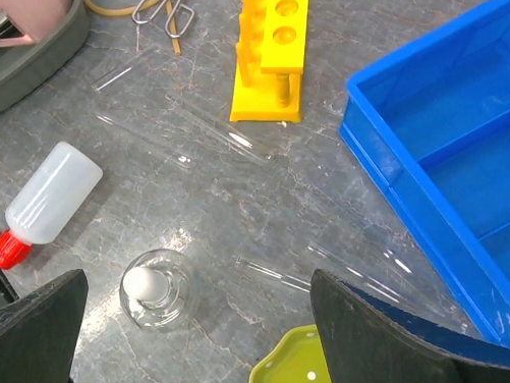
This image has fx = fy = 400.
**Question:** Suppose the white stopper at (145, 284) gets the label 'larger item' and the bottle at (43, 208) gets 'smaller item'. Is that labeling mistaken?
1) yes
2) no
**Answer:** 1

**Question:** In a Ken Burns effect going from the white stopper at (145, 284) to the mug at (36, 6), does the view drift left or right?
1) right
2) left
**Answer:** 2

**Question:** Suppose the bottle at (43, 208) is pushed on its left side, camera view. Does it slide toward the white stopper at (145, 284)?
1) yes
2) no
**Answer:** 1

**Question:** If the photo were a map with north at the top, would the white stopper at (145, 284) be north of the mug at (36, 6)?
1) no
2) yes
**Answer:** 1

